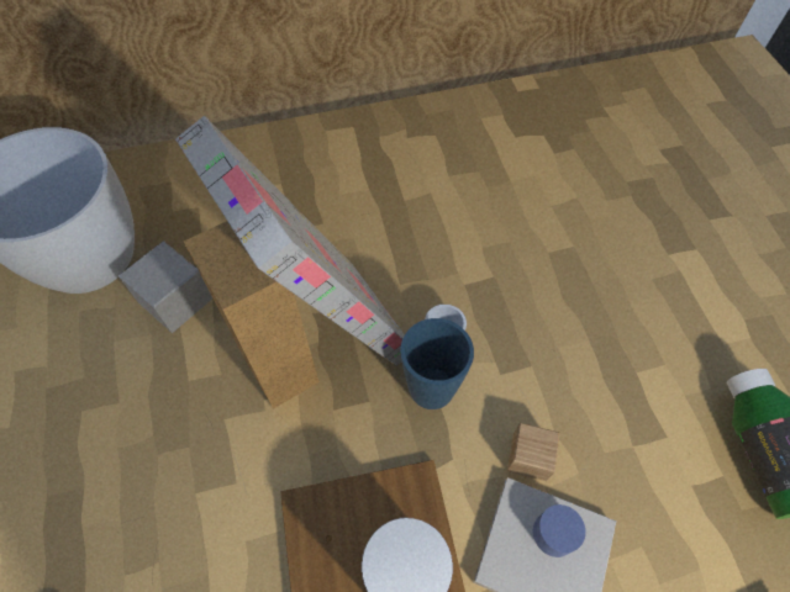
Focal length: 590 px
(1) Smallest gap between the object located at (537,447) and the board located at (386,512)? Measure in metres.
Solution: 0.053
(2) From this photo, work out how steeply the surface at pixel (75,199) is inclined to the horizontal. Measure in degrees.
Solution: 74
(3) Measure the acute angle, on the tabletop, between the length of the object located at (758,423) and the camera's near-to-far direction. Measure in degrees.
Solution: 9
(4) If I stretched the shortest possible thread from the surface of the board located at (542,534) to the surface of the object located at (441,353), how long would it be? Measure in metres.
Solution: 0.070
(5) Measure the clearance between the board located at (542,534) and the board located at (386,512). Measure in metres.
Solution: 0.008
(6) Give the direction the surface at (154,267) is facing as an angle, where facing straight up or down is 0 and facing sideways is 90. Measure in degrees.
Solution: 0
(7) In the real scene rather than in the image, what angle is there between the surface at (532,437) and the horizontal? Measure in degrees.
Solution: 0
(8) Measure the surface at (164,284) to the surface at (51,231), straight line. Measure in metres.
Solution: 0.088
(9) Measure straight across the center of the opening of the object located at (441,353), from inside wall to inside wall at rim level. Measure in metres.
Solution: 0.046
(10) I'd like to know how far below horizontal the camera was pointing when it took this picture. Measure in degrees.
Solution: 59
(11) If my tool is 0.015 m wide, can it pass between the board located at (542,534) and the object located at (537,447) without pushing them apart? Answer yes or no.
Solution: no
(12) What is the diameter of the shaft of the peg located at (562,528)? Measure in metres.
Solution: 0.030
